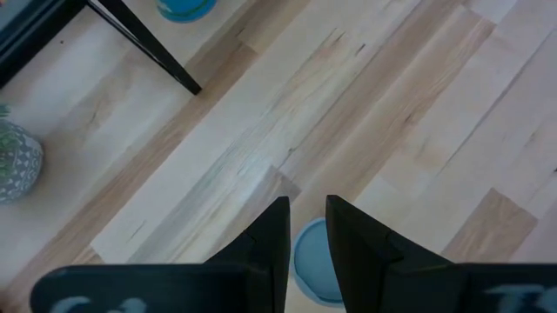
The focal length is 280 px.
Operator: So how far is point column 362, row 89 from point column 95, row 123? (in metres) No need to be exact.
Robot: 0.30 m
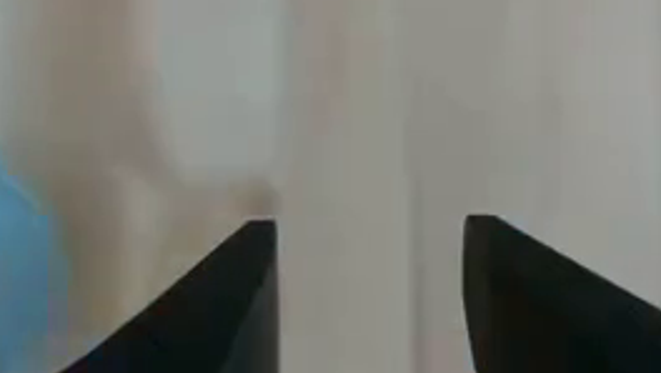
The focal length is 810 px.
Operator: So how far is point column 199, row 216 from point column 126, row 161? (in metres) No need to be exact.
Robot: 0.03 m
